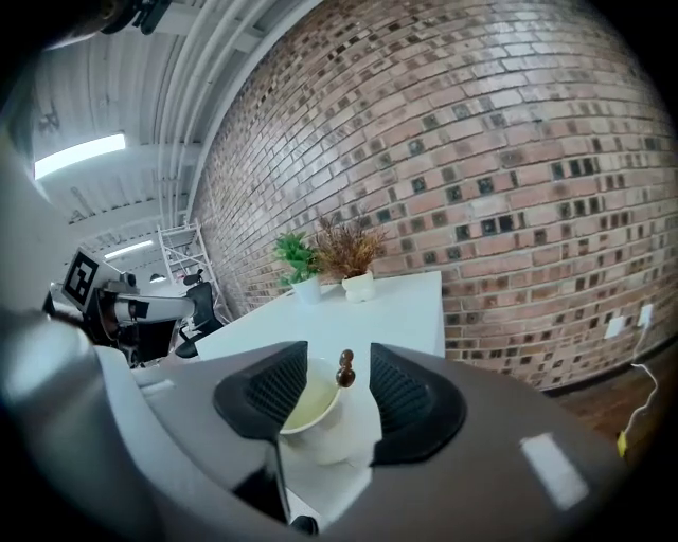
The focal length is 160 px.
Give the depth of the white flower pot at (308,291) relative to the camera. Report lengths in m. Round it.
Somewhere near 0.57 meters.

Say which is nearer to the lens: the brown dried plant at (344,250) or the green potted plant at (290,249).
It's the brown dried plant.

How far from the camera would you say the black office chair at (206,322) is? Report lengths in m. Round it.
Approximately 1.31 meters.

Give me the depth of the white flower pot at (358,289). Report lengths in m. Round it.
0.46 meters, roughly.

